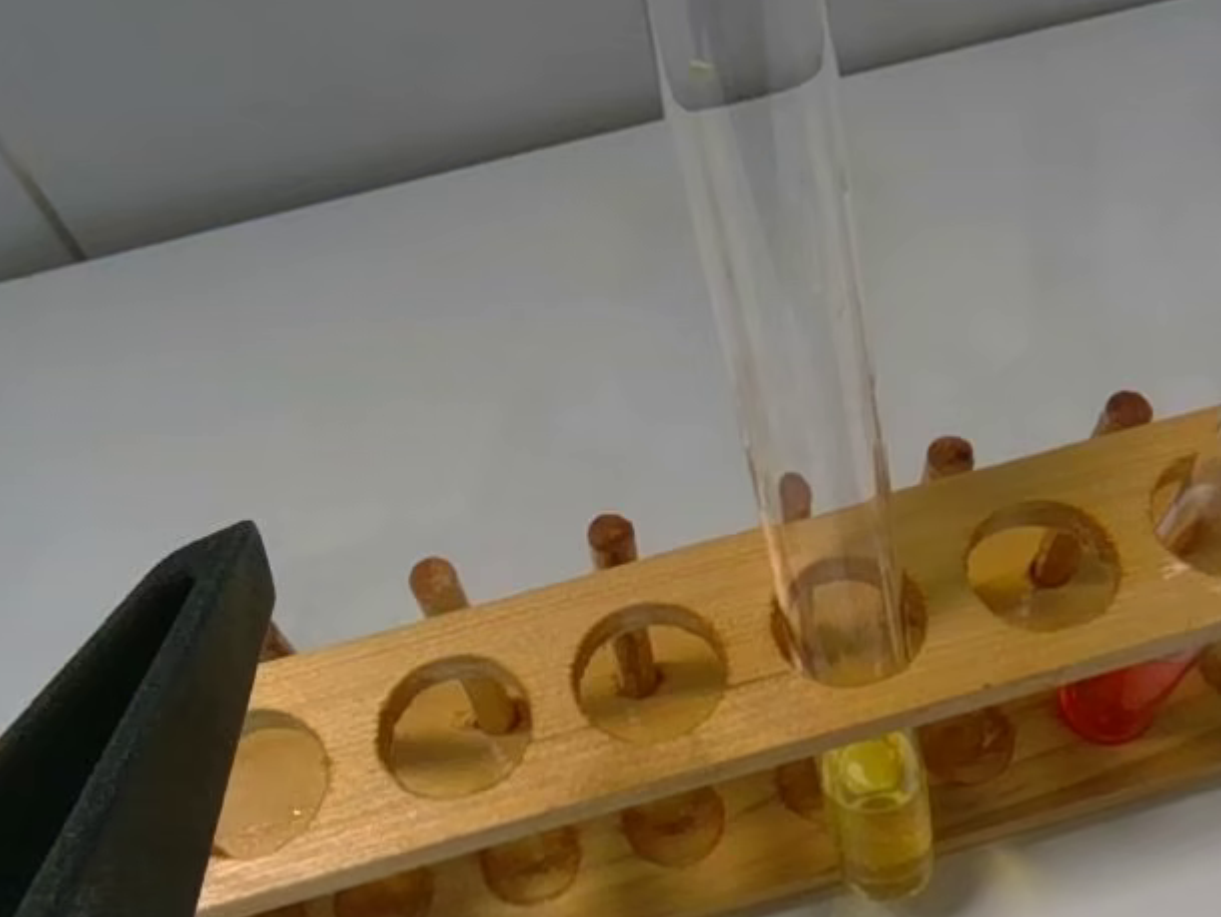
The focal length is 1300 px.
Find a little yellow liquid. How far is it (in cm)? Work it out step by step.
Pixel: (873, 811)
Endpoints: (828, 827), (929, 809)
Size in pixels = sqrt((929 - 828)^2 + (827 - 809)^2) = 103 px
True size: about 1.7 cm
Depth = focal length * true size / size in pixels = 1300 * 1.7 / 103 = 21.5 cm
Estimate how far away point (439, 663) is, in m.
0.190
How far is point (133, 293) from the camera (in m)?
0.349
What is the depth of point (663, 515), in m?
0.302
